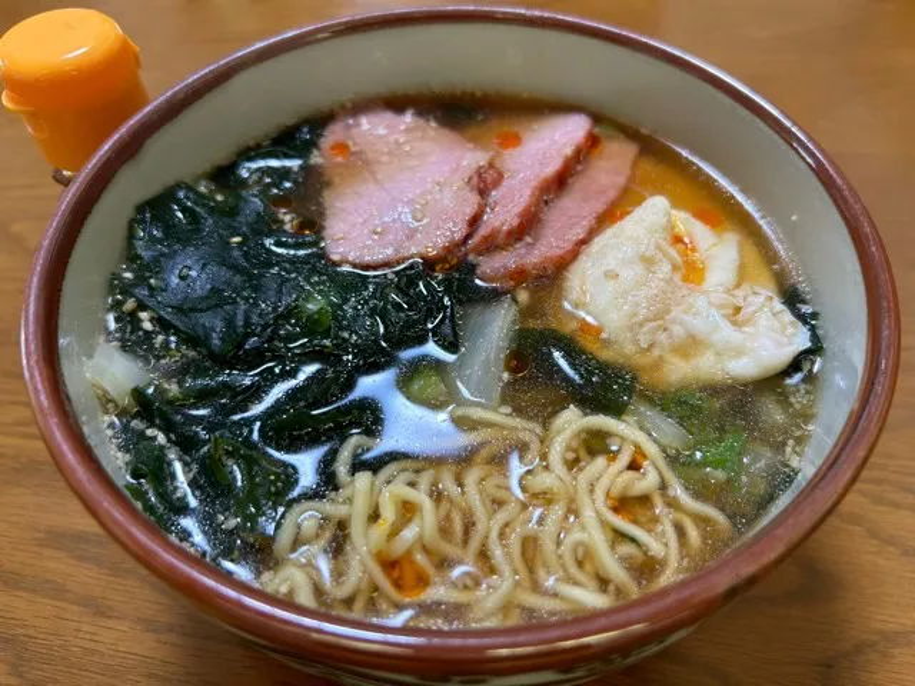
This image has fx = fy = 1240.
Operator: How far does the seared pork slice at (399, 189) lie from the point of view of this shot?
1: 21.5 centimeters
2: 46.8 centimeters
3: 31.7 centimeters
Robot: 3: 31.7 centimeters
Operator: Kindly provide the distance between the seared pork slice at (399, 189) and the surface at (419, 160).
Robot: 1.1 centimeters
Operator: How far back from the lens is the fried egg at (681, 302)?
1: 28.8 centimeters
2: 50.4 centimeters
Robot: 1: 28.8 centimeters
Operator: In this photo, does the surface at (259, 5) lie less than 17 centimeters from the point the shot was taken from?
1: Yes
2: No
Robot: 2: No
